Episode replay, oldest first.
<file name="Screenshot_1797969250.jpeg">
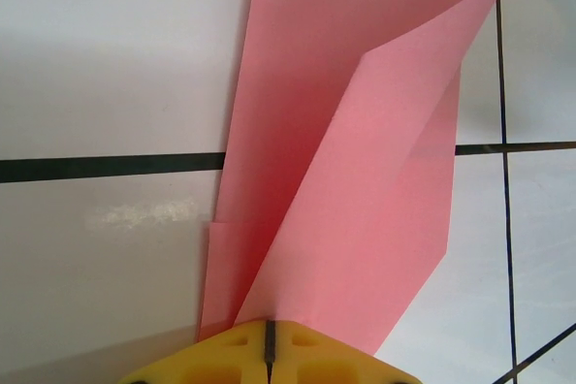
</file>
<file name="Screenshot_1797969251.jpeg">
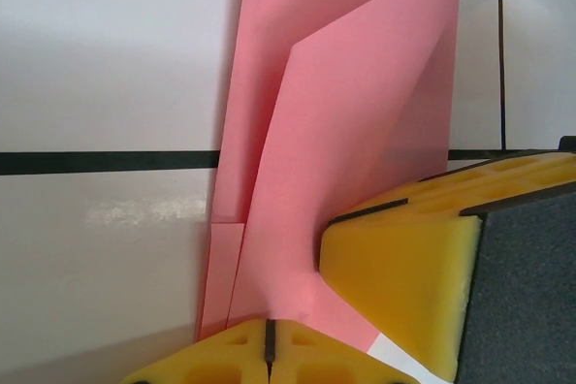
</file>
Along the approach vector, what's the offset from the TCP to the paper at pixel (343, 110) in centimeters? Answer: roughly 3.7 cm
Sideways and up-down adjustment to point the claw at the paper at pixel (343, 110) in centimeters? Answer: right: 2.0 cm, up: 4.7 cm
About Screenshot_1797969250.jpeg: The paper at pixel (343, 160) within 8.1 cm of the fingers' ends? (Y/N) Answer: Y
